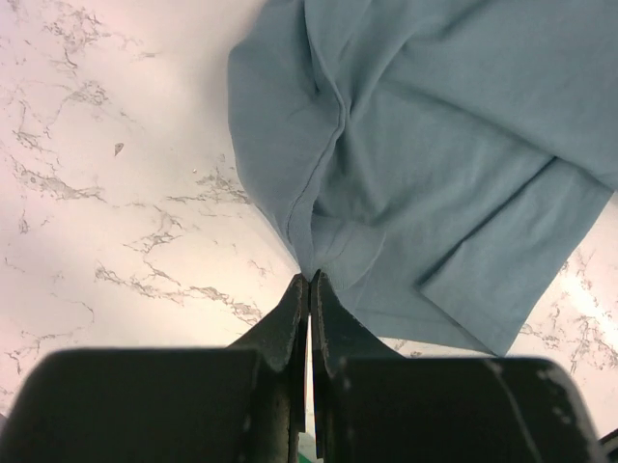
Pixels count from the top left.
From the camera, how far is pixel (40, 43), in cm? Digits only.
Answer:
27.8
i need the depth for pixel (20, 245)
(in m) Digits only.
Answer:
0.323
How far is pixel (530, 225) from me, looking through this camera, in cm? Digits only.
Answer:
31.7
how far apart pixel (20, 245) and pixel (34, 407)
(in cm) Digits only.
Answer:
37.3
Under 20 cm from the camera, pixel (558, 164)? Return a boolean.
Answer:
False
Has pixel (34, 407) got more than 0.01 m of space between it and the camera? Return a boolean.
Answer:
True
